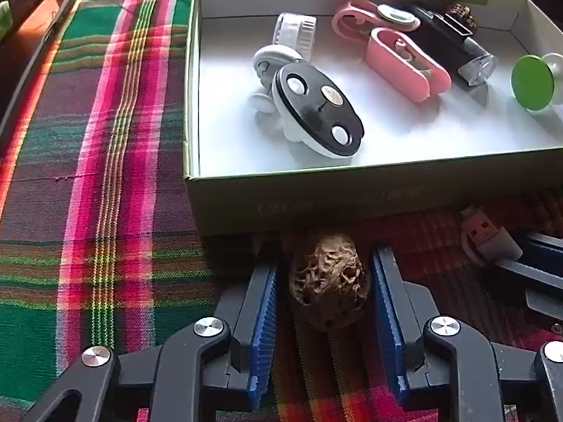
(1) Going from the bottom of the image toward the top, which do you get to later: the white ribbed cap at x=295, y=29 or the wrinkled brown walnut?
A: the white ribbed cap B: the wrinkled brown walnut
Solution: A
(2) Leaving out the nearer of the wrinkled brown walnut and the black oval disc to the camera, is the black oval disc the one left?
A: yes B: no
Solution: A
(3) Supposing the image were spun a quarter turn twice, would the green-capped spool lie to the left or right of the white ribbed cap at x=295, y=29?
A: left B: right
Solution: A
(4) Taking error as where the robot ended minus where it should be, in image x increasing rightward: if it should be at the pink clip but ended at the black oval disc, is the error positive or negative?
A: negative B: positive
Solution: A
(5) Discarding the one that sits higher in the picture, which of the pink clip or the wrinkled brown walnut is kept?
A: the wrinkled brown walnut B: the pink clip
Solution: A
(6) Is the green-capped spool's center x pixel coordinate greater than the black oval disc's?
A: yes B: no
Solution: A
